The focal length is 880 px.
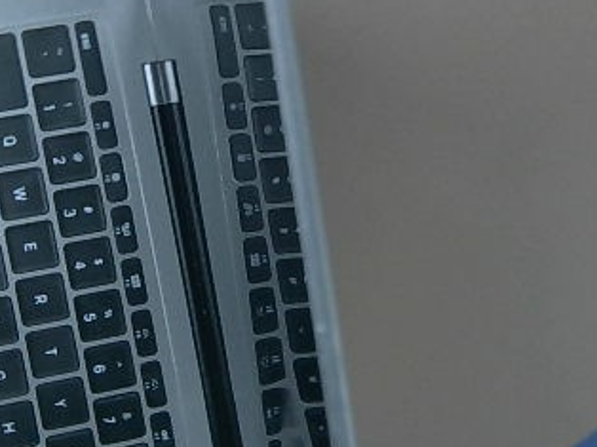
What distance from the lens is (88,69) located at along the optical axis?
26.6 cm

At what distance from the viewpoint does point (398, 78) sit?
43.4 centimetres

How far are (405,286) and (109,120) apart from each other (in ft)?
0.690

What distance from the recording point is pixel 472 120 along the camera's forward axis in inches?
17.46

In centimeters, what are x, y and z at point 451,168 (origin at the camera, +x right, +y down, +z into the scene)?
(7.7, -2.8, 44.2)

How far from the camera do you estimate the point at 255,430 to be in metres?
0.266

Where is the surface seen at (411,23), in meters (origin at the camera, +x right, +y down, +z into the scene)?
(0.056, -0.099, 0.434)

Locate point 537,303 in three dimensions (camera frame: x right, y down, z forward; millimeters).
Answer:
(123, 41, 455)

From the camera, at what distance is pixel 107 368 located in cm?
27.6

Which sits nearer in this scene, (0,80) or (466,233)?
(0,80)

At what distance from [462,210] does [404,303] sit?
0.056 m

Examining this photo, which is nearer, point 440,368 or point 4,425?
point 4,425

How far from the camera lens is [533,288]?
0.454 meters

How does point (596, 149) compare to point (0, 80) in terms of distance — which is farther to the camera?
point (596, 149)

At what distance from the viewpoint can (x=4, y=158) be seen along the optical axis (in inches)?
10.38

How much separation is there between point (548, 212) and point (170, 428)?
0.253 meters

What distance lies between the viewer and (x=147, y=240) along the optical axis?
10.63 inches

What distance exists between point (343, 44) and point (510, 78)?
0.296 feet

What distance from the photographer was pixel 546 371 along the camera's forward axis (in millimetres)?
458

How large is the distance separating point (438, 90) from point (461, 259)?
0.281 feet

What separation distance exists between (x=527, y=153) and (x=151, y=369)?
0.827ft
